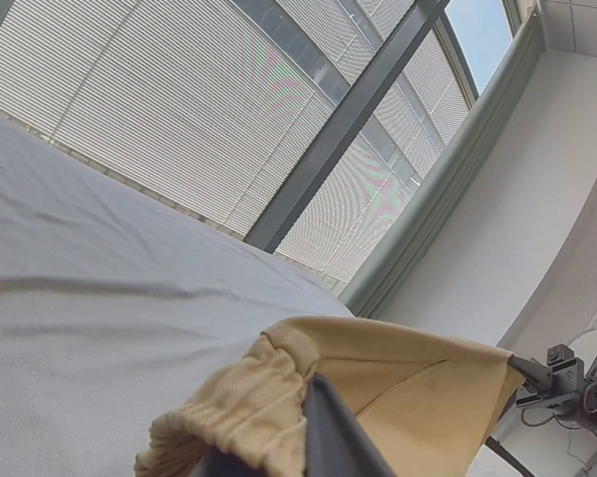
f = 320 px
Input: Roughly how far is the spot at [240, 120] from the spot at [531, 43] in the actual scene?
Output: 240.0 centimetres
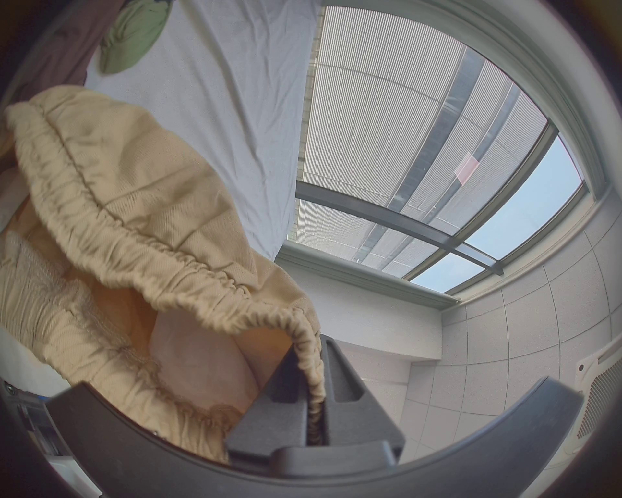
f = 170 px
Input: Roughly how far is the spot at [459, 235] from the spot at [276, 131] in the actual scene?
Output: 181.6 centimetres
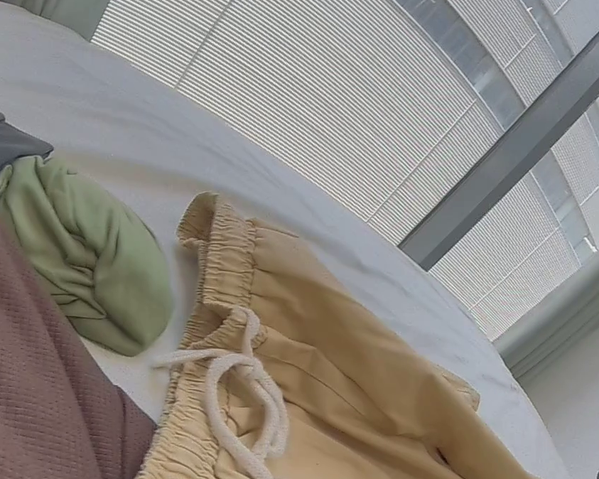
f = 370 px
Input: Roughly how far is the spot at [270, 246] from the spot at [496, 245] in the actual scene?
Output: 175.9 centimetres
